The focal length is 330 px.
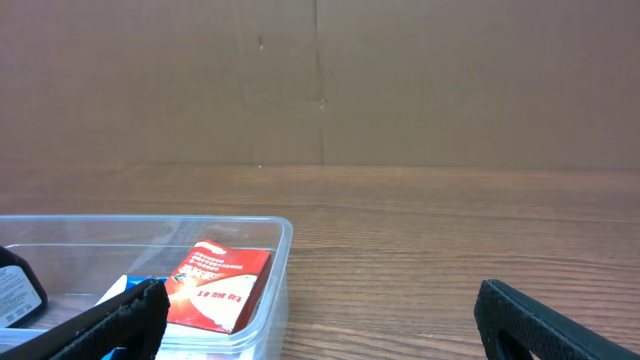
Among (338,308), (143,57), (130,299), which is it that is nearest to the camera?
(130,299)

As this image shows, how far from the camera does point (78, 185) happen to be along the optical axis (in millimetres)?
628

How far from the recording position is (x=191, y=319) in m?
0.228

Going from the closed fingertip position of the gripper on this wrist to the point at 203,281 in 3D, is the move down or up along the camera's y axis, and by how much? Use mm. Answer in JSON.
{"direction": "down", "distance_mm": 47}

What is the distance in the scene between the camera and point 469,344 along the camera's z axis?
10.99 inches

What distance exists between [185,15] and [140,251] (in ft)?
1.419

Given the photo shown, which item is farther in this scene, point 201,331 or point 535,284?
point 535,284

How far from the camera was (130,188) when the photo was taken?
0.600m

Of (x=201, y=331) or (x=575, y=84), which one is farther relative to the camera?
(x=575, y=84)

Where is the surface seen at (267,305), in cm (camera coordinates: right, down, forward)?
(-3.2, 8.1, 20.7)

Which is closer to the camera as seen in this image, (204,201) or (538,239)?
(538,239)

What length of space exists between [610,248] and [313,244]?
13.91 inches

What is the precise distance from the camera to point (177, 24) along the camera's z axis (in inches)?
22.50

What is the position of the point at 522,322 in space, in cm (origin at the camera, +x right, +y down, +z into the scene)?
(4.6, 3.2, 7.2)

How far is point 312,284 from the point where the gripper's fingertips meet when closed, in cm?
27.3

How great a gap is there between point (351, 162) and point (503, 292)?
1.841 ft

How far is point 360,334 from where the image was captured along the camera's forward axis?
296 millimetres

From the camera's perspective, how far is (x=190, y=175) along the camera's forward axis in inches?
25.11

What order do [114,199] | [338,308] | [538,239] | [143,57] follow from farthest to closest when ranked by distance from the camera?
[143,57]
[114,199]
[538,239]
[338,308]

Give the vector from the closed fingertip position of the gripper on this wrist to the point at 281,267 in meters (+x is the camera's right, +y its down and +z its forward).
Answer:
(-0.026, 0.030, 0.143)

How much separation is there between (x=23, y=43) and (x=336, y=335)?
2.600ft

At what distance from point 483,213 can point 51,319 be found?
534 mm

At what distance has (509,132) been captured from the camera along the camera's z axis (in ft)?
1.856

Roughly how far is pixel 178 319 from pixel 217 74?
48.1cm

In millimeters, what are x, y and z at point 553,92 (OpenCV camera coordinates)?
(388, -141, 527)

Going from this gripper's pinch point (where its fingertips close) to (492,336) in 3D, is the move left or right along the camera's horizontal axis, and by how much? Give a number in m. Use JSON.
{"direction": "right", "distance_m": 0.047}

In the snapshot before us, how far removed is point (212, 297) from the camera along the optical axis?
0.244 metres
